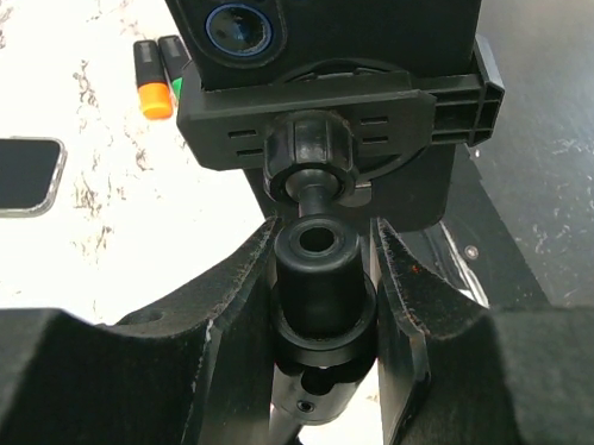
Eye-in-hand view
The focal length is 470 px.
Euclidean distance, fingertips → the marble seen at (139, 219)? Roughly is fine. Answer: 28cm.
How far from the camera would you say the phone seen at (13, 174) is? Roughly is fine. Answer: 37cm.
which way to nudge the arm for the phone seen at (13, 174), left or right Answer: Left.
